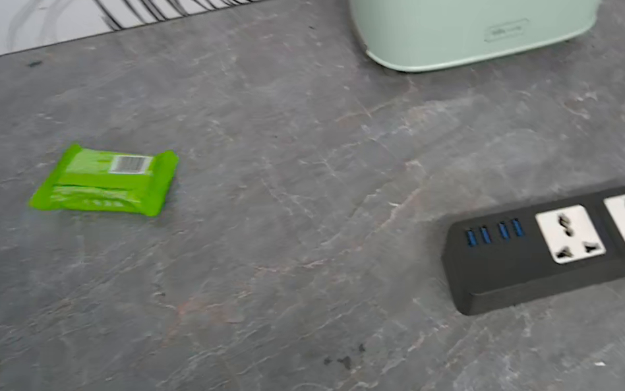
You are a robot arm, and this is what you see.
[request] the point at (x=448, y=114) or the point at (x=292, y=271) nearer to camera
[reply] point at (x=292, y=271)
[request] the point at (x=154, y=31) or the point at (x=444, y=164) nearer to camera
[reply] point at (x=444, y=164)
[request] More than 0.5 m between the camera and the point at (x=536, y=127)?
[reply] nope
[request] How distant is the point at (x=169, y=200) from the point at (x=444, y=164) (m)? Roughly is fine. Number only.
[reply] 0.20
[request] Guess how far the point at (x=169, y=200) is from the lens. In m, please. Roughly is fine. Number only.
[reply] 0.36
